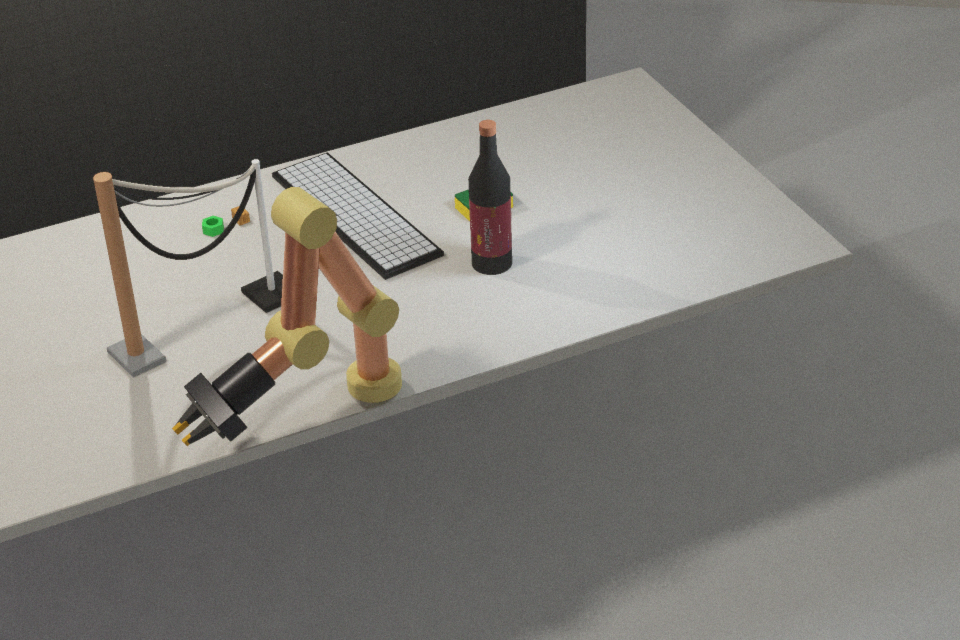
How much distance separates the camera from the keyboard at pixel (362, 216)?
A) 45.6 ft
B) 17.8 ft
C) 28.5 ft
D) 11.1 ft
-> D) 11.1 ft
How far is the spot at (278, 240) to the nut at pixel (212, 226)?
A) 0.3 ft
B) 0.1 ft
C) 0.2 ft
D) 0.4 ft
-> D) 0.4 ft
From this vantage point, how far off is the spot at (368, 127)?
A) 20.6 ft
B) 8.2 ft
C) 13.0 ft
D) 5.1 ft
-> C) 13.0 ft
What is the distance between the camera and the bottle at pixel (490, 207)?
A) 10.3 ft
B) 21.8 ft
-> A) 10.3 ft
